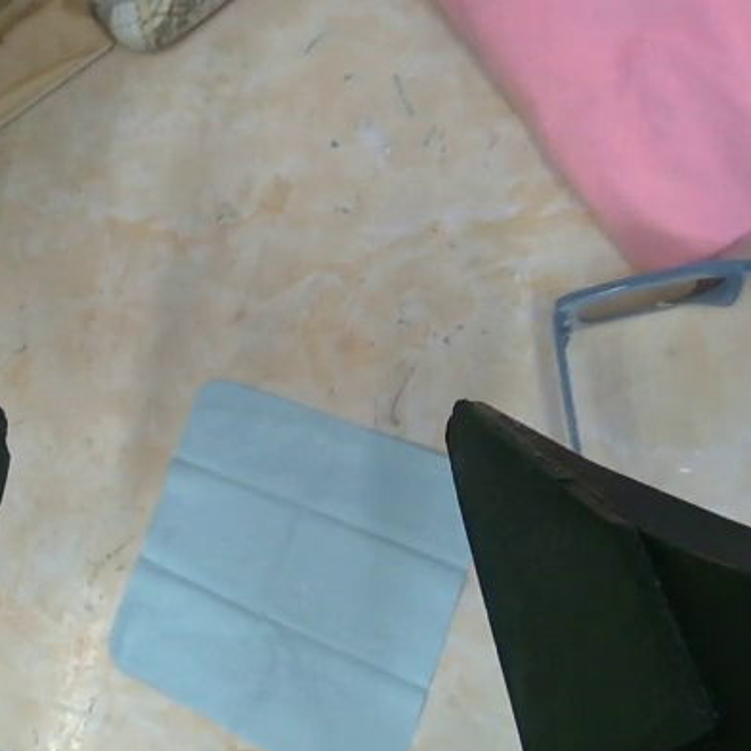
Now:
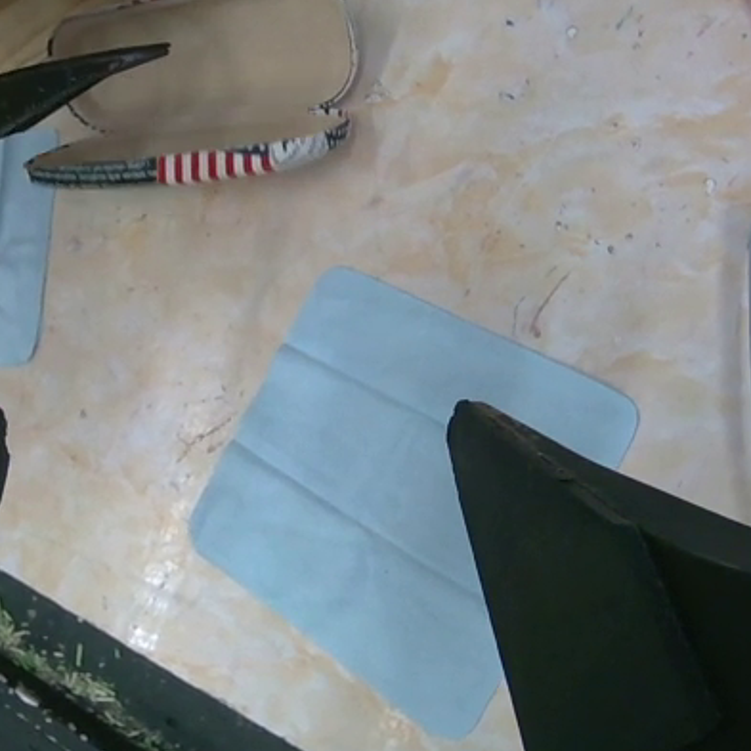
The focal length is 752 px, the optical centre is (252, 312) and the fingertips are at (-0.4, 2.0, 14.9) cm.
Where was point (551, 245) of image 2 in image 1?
[397, 341]
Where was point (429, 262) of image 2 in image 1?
[295, 367]
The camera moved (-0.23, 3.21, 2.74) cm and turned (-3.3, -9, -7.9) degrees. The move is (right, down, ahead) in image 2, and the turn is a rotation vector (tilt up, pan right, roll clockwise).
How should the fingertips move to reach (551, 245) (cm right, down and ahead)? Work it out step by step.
Match in image 1: (397, 341)
Lens distortion: small
Corrected for the turn = (397, 341) rotated by (3.3, 9, 7.9) degrees = (521, 327)
Parallax in y = 327 - 245 = 82 px
Pixels from centre = 327 - 312 = 15 px
Depth = (focal length × move down - pixels from centre × move ahead) / parallax = (752 × 3.21 - 15 × 2.74) / 82 = (2413.92 - 41.1) / 82 = 2372.82 / 82 = 28.9 cm
Right of the camera = (x - centre x) × depth / focal length = (551 - 252) × 28.9 / 752 = 11.5 cm
Down from the camera = (y - centre y) × depth / focal length = (245 - 312) × 28.9 / 752 = -2.6 cm
From the fingertips = (right, down, depth) - fingertips = (11.5, -2.6, 28.9) - (-0.4, 2.0, 14.9) = (11.9, -4.6, 14.0) cm
Between the fingers? no
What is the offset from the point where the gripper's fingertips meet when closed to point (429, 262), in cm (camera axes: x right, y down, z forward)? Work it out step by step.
Match in image 1: (295, 367)
Lens distortion: small
Corrected for the turn = (295, 367) rotated by (3.3, 9, 7.9) degrees = (410, 338)
Parallax in y = 338 - 262 = 76 px
Pixels from centre = 338 - 312 = 26 px
Depth = (focal length × move down - pixels from centre × move ahead) / parallax = (752 × 3.21 - 26 × 2.74) / 76 = (2413.92 - 71.24) / 76 = 2342.68 / 76 = 30.8 cm
Right of the camera = (x - centre x) × depth / focal length = (429 - 252) × 30.8 / 752 = 7.2 cm
Down from the camera = (y - centre y) × depth / focal length = (262 - 312) × 30.8 / 752 = -2.0 cm
From the fingertips = (right, down, depth) - fingertips = (7.2, -2.0, 30.8) - (-0.4, 2.0, 14.9) = (7.6, -4.0, 15.9) cm
Between the fingers? no
